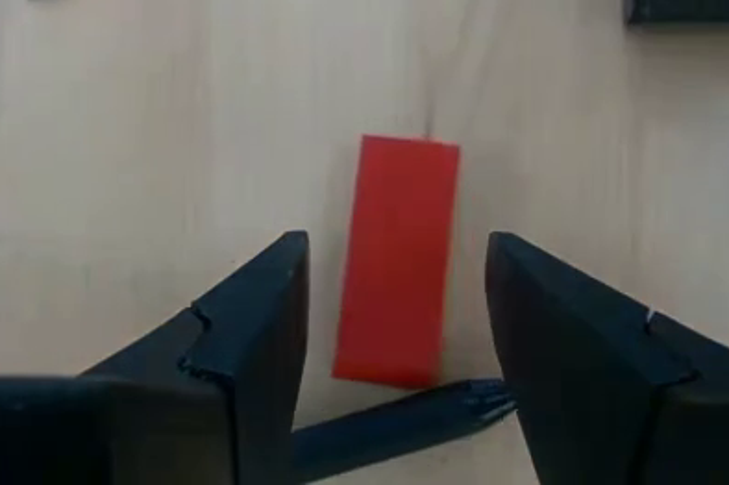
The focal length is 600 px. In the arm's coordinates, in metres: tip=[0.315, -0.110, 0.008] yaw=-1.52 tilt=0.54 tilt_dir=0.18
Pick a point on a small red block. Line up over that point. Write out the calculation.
Small red block: at (393, 258)
Spot straight below the gripper: (383, 262)
Error right in the picture ≈ 0.002 m
Error up in the picture ≈ 0.001 m
Picture right, in the arm's axes = (cos(yaw), sin(yaw)) = (cos(-1.52), sin(-1.52)) = (0.051, -0.999)
Picture up, in the arm's axes = (-sin(yaw), cos(yaw)) = (0.999, 0.051)
Move = error right * picture right + error up * picture up = 0.002 * (0.051, -0.999) + 0.001 * (0.999, 0.051) = (0.001, -0.002) m
Target = tip + move = (0.315, -0.110) + (0.001, -0.002) = (0.316, -0.112) m
Length of the move = sqrt(0.001^2 + (-0.002)^2) = 0.002 m
Lined up before the move (within 0.02 m)? 0.002 < 0.02, so yes
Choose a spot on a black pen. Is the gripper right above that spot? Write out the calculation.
Black pen: at (400, 424)
Spot straight below the gripper: (383, 262)
Error right in the picture ≈ 0.002 m
Error up in the picture ≈ -0.032 m
Picture right, in the arm's axes = (cos(yaw), sin(yaw)) = (cos(-1.52), sin(-1.52)) = (0.051, -0.999)
Picture up, in the arm's axes = (-sin(yaw), cos(yaw)) = (0.999, 0.051)
Move = error right * picture right + error up * picture up = 0.002 * (0.051, -0.999) + (-0.032) * (0.999, 0.051) = (-0.032, -0.004) m
Target = tip + move = (0.315, -0.110) + (-0.032, -0.004) = (0.283, -0.114) m
Length of the move = sqrt((-0.032)^2 + (-0.004)^2) = 0.032 m
Lined up (within 0.02 m)? 0.032 >= 0.02, so no
